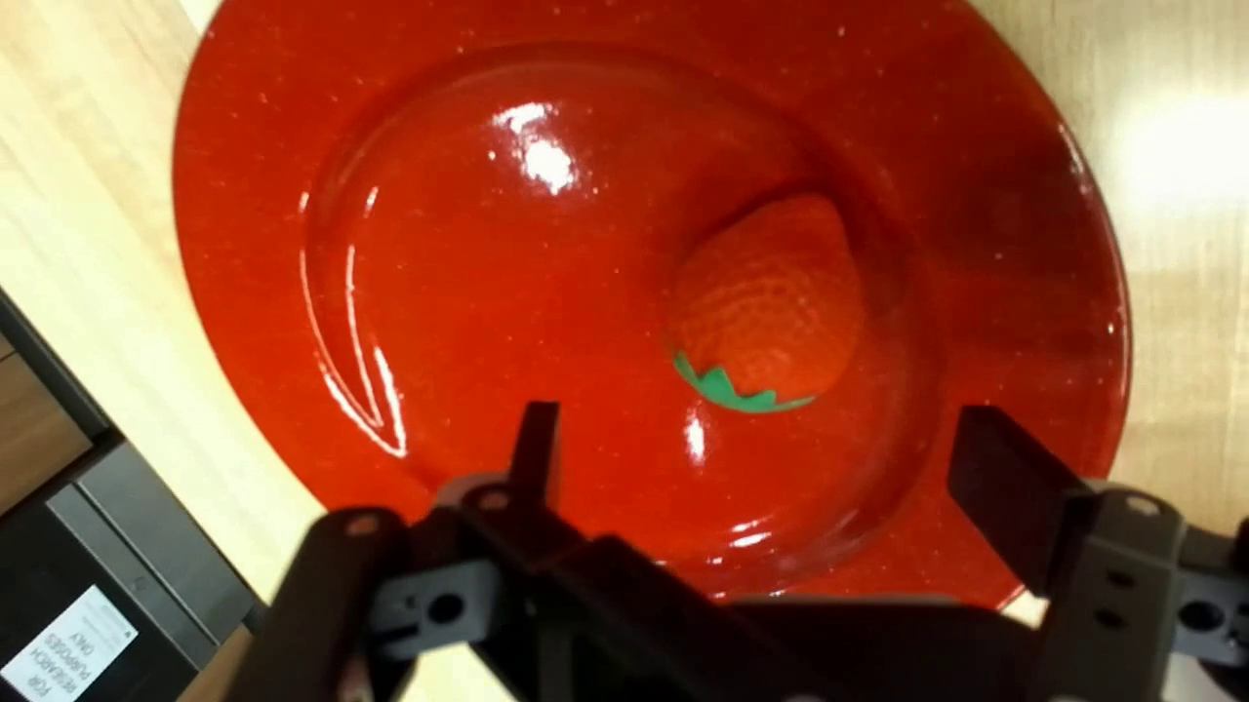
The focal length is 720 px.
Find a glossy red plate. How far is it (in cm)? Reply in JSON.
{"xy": [469, 292], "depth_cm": 22.0}
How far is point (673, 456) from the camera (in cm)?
23.4
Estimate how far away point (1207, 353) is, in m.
0.169
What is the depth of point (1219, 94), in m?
0.141
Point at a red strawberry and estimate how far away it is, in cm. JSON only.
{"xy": [771, 303], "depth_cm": 16.2}
